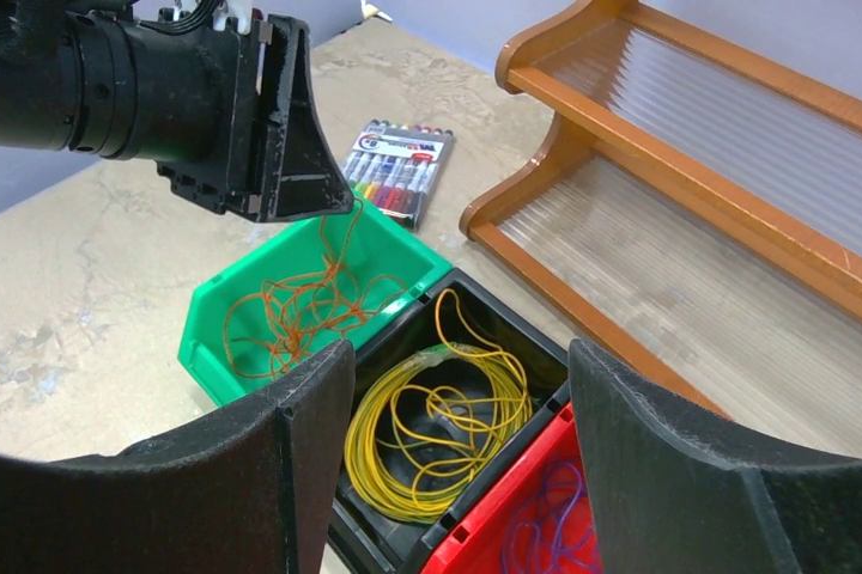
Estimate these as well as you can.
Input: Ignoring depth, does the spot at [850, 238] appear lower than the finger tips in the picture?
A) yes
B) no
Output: B)
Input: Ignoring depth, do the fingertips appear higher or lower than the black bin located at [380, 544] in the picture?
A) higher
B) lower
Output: A)
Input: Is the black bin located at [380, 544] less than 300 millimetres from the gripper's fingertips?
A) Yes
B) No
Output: A)
